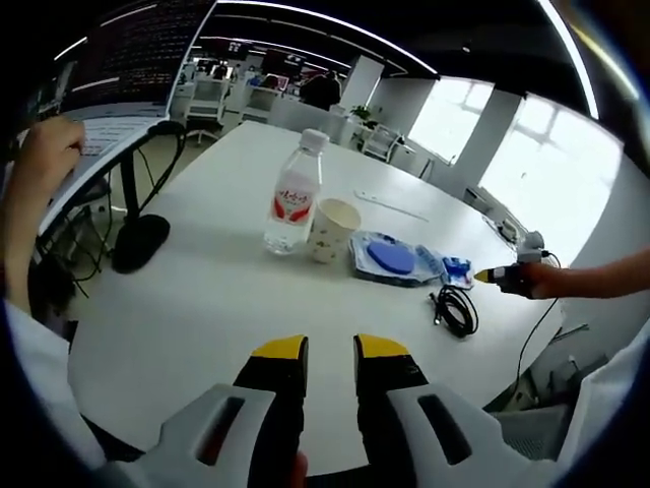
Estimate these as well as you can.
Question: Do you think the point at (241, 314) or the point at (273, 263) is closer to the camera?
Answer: The point at (241, 314).

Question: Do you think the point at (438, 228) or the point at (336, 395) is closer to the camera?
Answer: The point at (336, 395).

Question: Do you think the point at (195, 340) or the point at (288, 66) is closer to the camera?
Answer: The point at (195, 340).

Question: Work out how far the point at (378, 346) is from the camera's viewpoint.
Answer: 8.9 centimetres.

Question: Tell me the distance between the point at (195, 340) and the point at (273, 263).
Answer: 14.9 centimetres.

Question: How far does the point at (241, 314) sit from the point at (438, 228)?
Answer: 66.0 centimetres.

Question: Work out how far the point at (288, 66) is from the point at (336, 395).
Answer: 360.1 centimetres.

